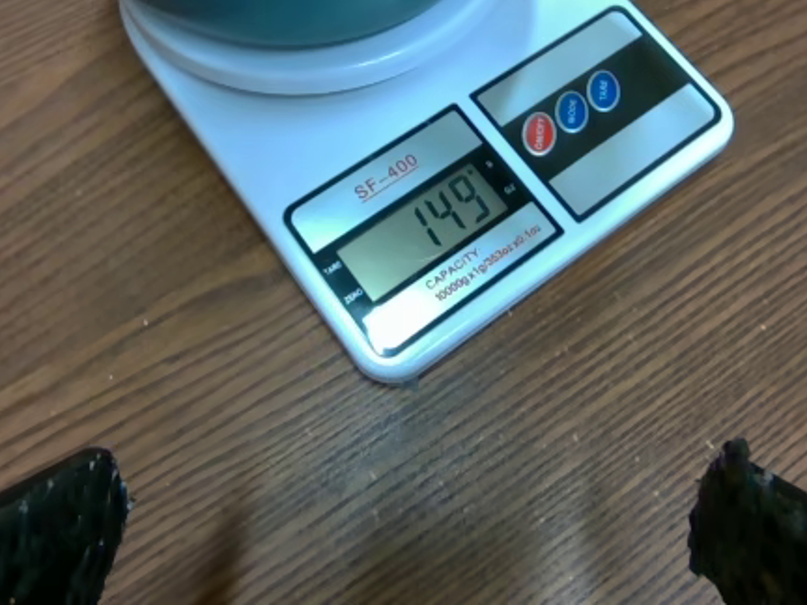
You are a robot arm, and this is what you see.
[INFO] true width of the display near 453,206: 2.0 centimeters
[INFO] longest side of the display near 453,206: 5.0 centimeters
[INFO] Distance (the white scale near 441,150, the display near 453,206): 1.9 centimeters
